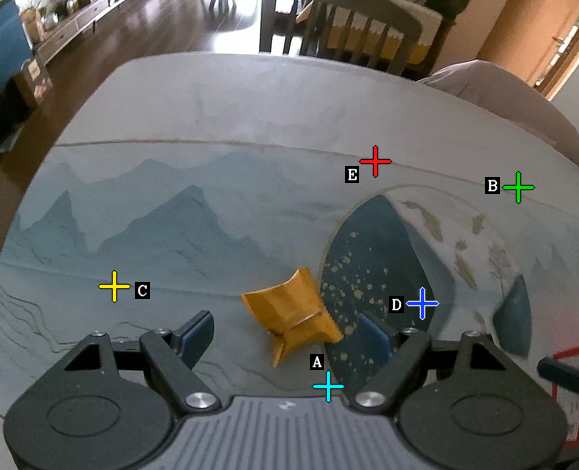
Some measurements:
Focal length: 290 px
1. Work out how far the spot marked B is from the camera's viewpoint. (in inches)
Looks like 12.1 inches.
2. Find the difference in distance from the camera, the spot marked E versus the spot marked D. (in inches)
Just about 2.4 inches.
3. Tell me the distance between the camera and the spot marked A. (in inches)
7.0 inches from the camera.
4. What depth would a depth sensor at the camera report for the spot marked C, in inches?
The spot marked C sits about 7.3 inches away.
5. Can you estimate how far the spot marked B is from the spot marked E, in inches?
9.3 inches or so.
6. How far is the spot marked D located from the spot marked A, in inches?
I get 4.0 inches.
